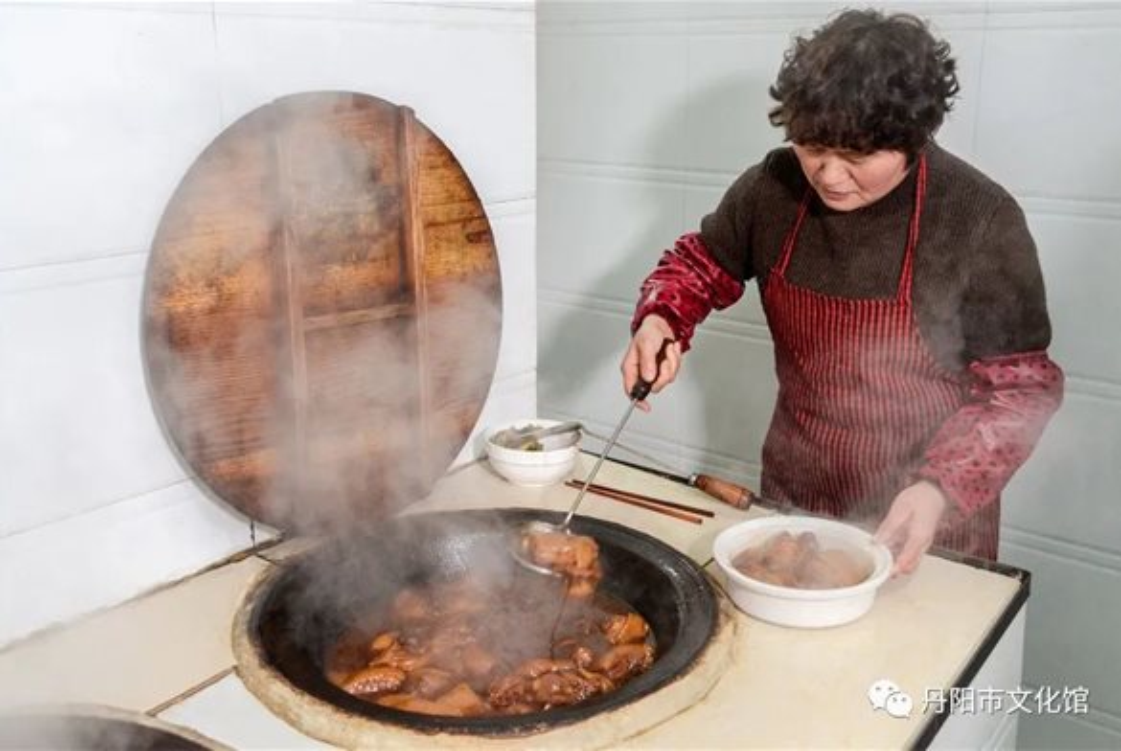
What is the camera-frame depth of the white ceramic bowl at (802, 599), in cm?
144.8
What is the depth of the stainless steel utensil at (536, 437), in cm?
200.4
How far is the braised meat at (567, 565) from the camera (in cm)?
164.1
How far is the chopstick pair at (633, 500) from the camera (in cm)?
185.1
